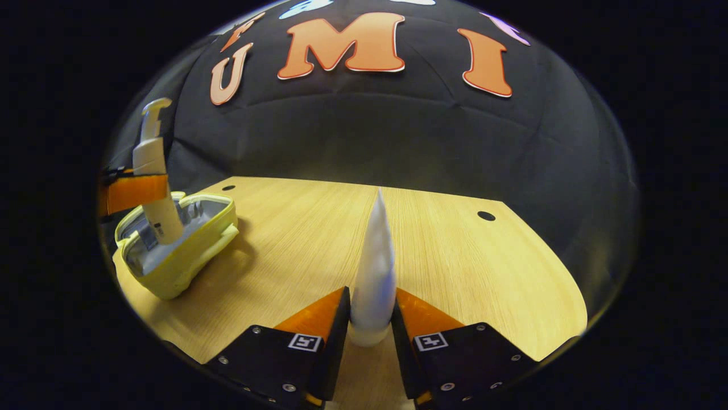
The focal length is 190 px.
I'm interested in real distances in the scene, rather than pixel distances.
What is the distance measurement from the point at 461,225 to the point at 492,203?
237 mm

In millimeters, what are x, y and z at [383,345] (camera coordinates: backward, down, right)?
(-138, 159, 17)

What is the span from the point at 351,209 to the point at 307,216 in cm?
10.8

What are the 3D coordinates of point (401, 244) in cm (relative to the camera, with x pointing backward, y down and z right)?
(-32.2, 7.1, 6.4)

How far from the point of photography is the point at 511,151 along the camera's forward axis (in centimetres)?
39.5

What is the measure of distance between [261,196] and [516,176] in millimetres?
822

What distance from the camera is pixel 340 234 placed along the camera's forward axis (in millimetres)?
348

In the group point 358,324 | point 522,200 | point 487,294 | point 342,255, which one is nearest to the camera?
point 358,324

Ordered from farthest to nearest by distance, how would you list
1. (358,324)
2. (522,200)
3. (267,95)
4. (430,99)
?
(522,200), (267,95), (430,99), (358,324)

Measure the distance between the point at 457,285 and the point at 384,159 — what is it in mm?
418

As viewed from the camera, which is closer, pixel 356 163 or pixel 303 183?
pixel 356 163

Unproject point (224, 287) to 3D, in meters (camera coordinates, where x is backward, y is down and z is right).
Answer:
(-0.192, 0.135, -0.219)

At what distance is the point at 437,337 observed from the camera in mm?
64

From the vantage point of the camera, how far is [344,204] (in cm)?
46.5

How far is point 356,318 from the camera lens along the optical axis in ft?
0.358

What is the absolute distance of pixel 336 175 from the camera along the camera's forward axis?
57.8 centimetres

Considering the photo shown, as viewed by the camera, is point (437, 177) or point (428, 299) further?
point (437, 177)

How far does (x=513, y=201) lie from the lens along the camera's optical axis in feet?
1.629

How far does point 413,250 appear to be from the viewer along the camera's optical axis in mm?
304

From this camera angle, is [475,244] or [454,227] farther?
[454,227]

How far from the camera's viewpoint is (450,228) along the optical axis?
1.209ft

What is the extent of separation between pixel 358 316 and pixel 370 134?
1.582ft

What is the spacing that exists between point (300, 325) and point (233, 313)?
17.7 cm
